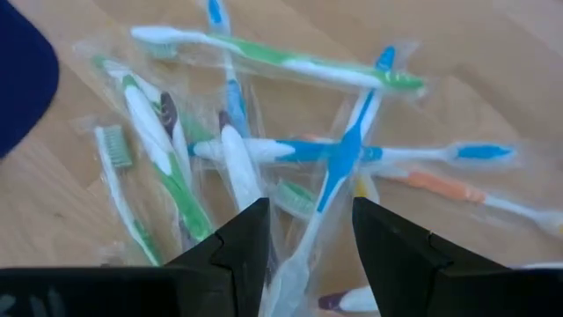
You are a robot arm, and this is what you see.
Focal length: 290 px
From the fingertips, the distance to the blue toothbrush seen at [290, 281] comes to 6.3 centimetres.
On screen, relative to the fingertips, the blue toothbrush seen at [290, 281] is lower.
